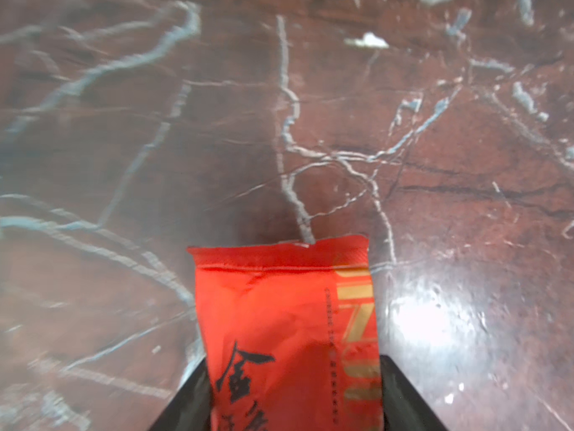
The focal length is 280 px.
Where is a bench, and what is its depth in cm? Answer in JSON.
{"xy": [460, 175], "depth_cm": 10.2}
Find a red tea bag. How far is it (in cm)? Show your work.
Position in the image: (290, 339)
Edge pixels: (206, 360), (378, 346)
Size in the image = √((378 − 206)² + (360 − 346)²) = 173 px
True size ≈ 5.0 cm
Distance = focal length × true size ÷ size in the image = 280 × 5.0 ÷ 173 = 8.1 cm
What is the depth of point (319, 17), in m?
0.100
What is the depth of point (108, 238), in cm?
12.0
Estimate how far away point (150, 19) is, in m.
0.106
